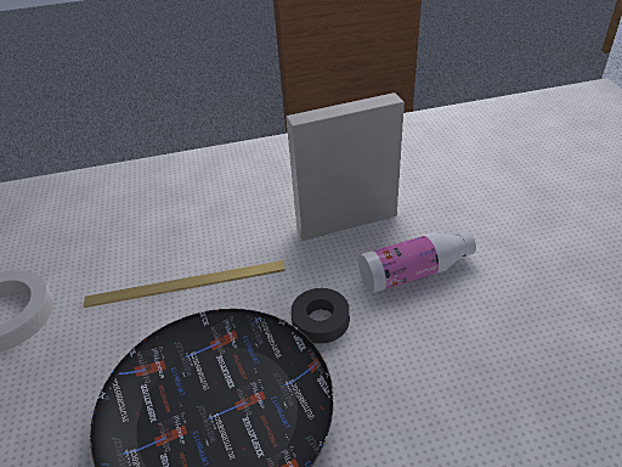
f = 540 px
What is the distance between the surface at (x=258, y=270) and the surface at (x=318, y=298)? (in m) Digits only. 0.103
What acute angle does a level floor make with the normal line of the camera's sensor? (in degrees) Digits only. 42
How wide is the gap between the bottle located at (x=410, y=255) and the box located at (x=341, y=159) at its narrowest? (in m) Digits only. 0.084
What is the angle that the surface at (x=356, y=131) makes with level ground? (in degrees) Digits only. 90
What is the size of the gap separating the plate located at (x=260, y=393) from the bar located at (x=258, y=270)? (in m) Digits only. 0.070
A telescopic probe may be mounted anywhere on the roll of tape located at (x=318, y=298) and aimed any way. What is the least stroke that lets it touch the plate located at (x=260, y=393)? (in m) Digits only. 0.009
